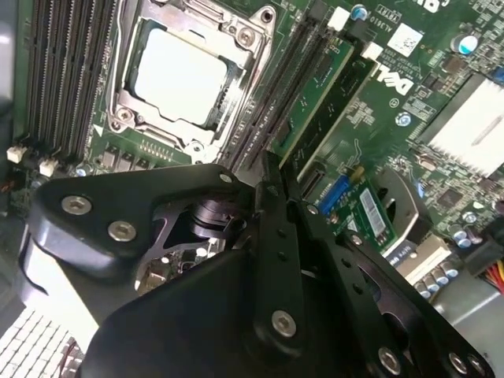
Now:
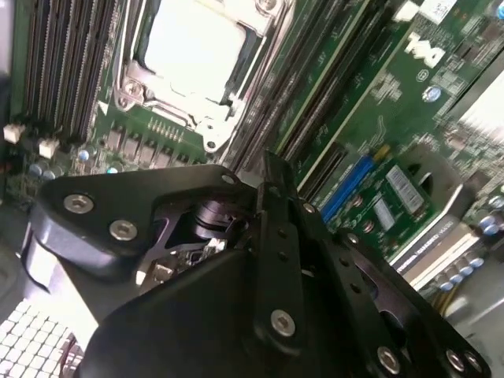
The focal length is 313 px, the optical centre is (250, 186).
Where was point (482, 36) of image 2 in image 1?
[446, 69]
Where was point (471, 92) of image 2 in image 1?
[439, 119]
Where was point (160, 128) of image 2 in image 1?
[151, 149]
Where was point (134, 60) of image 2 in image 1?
[125, 88]
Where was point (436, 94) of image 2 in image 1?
[407, 120]
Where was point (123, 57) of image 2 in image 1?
[115, 86]
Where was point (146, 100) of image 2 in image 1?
[137, 124]
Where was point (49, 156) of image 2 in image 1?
[48, 174]
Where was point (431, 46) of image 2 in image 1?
[400, 77]
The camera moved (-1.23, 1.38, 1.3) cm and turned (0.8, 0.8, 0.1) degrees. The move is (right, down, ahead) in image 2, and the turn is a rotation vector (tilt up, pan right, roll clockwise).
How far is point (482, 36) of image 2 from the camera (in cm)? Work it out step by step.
Match in image 1: (446, 69)
Lens distortion: small
Without the rotation = (446, 69) rotated by (-0.8, -0.8, -0.1) degrees = (439, 75)
Parallax in x = 439 - 482 = -43 px
Pixels from centre = 439 - 250 = 189 px
Depth = (focal length × move right - pixels from centre × move ahead) / parallax = (313 × (-1.23) - 189 × 1.3) / (-43) = (-384.99 - 245.7) / (-43) = -630.69 / (-43) = 14.7 cm
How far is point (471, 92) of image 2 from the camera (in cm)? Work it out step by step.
Match in image 1: (439, 119)
Lens distortion: small
Without the rotation = (439, 119) rotated by (-0.8, -0.8, -0.1) degrees = (432, 124)
Parallax in x = 432 - 471 = -39 px
Pixels from centre = 432 - 250 = 182 px
Depth = (focal length × move right - pixels from centre × move ahead) / parallax = (313 × (-1.23) - 182 × 1.3) / (-39) = (-384.99 - 236.6) / (-39) = -621.59 / (-39) = 15.9 cm
